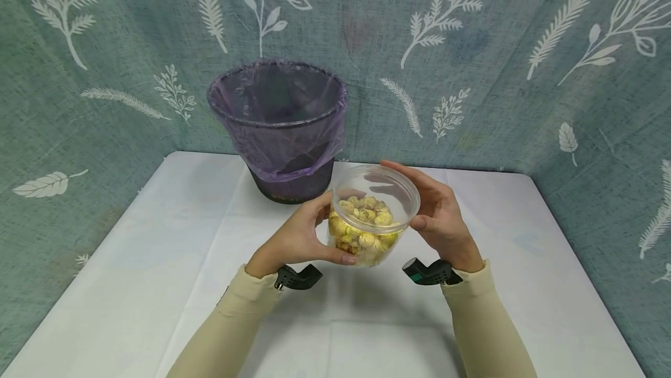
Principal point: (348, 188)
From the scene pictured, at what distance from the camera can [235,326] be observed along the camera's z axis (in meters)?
0.32

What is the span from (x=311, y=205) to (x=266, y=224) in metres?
0.26

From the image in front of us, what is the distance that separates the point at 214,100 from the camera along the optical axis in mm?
402

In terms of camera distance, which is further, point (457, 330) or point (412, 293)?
point (412, 293)

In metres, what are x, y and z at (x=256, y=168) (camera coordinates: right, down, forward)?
(-0.172, -0.041, 0.475)

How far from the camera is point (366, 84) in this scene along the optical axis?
56.0 cm

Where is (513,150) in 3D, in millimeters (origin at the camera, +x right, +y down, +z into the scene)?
(438, -110, 669)

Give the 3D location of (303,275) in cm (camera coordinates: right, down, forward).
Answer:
(-6.2, 13.5, 35.2)

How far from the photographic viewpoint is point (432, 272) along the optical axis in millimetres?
335

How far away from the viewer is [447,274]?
0.34 metres

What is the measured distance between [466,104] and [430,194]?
1.253ft

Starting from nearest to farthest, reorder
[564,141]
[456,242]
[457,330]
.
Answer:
1. [456,242]
2. [457,330]
3. [564,141]

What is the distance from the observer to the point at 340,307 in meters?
0.46

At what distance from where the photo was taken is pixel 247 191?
24.18 inches

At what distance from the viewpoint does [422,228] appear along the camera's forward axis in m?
0.27

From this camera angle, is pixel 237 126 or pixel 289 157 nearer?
pixel 237 126

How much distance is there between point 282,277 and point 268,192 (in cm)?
28.1

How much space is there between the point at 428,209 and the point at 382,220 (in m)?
0.07

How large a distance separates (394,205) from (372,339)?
0.872 feet

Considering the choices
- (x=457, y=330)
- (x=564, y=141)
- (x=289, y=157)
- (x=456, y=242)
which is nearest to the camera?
(x=456, y=242)

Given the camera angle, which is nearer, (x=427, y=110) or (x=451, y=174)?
(x=427, y=110)

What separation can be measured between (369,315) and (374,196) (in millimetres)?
255

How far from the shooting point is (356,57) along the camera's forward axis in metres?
0.52
